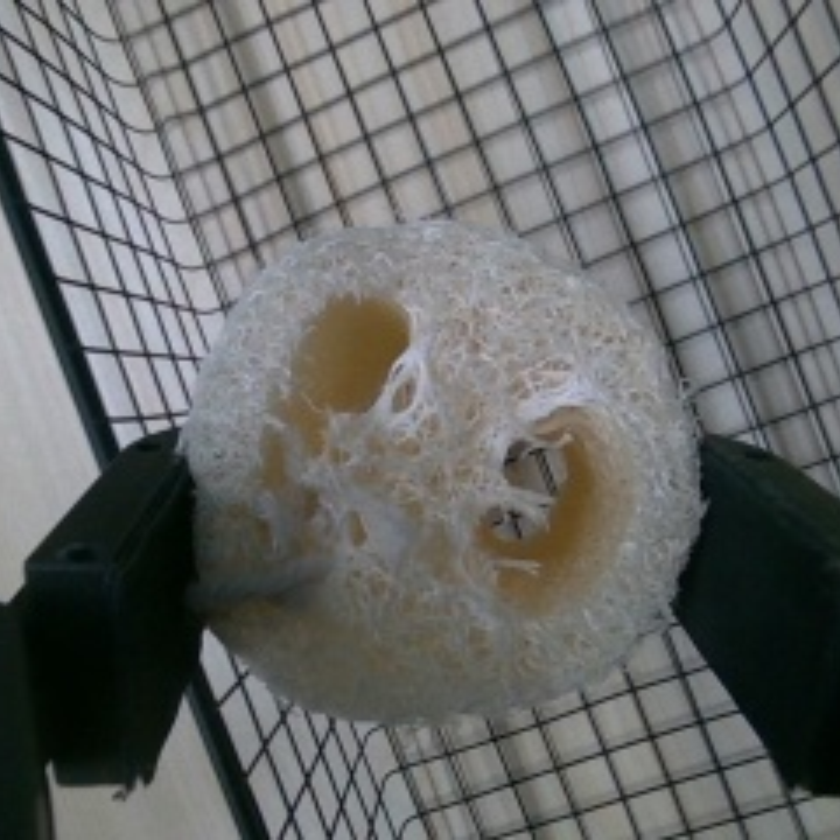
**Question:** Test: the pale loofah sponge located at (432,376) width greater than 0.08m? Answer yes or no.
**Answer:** no

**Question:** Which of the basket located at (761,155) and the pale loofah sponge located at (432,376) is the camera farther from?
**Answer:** the basket

